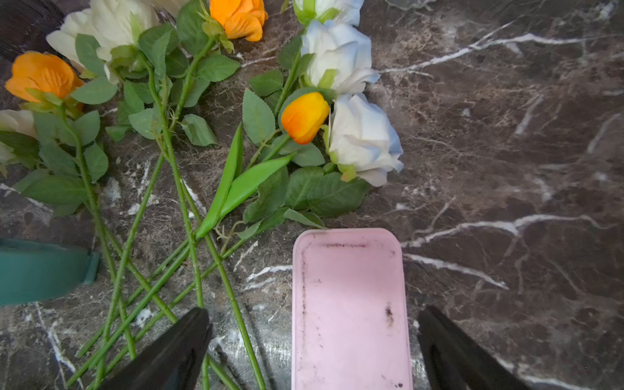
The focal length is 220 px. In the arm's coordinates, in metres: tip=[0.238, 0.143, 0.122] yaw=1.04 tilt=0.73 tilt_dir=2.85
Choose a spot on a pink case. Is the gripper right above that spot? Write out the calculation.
Pink case: at (351, 304)
Spot straight below the gripper: (332, 289)
Offset right in the image ≈ 0.015 m
Offset up in the image ≈ -0.010 m
Image right, in the arm's axes = (cos(yaw), sin(yaw)) = (cos(1.04), sin(1.04)) = (0.506, 0.862)
Image up, in the arm's axes = (-sin(yaw), cos(yaw)) = (-0.862, 0.506)
Move = offset right * image right + offset up * image up = 0.015 * (0.506, 0.862) + (-0.010) * (-0.862, 0.506) = (0.016, 0.008) m
Goal = tip + move = (0.238, 0.143) + (0.016, 0.008) = (0.254, 0.151) m
Distance to move = sqrt(0.016^2 + 0.008^2) = 0.018 m
Lined up (within 0.02 m)? 0.018 < 0.02, so yes
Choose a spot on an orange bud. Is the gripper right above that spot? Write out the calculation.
Orange bud: at (304, 116)
Spot straight below the gripper: (332, 289)
Offset right in the image ≈ -0.021 m
Offset up in the image ≈ 0.136 m
Image right, in the arm's axes = (cos(yaw), sin(yaw)) = (cos(1.04), sin(1.04)) = (0.506, 0.862)
Image up, in the arm's axes = (-sin(yaw), cos(yaw)) = (-0.862, 0.506)
Move = offset right * image right + offset up * image up = -0.021 * (0.506, 0.862) + 0.136 * (-0.862, 0.506) = (-0.128, 0.051) m
Goal = tip + move = (0.238, 0.143) + (-0.128, 0.051) = (0.110, 0.194) m
Distance to move = sqrt((-0.128)^2 + 0.051^2) = 0.138 m
Lined up (within 0.02 m)? 0.138 >= 0.02, so no
